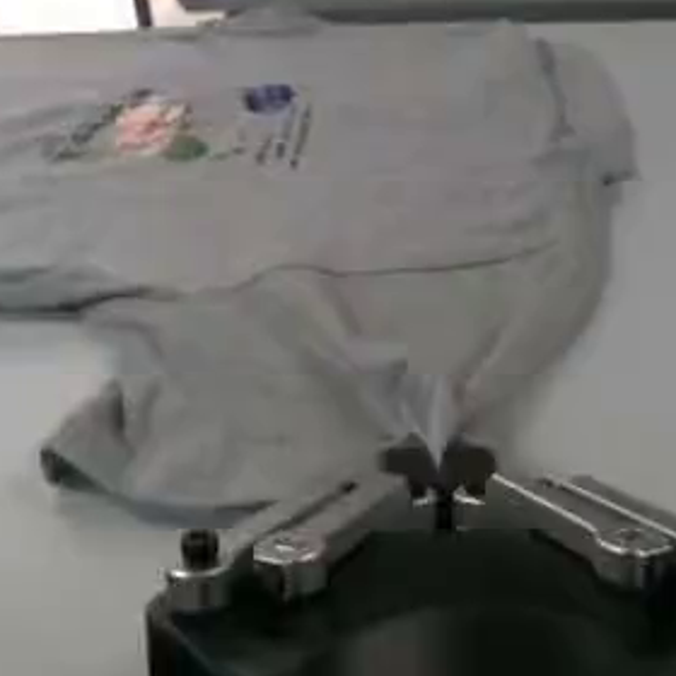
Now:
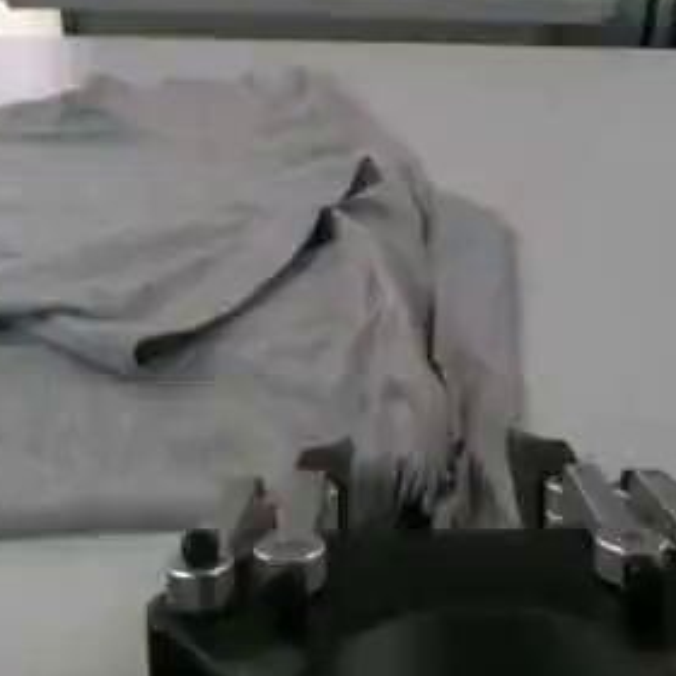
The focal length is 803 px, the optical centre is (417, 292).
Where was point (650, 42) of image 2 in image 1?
out of view
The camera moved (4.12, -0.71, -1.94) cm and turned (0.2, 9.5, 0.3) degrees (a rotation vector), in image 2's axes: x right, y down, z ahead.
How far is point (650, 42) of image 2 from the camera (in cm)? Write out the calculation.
In image 1: out of view, so can't triangulate
Estimated depth ≈ 115.6 cm
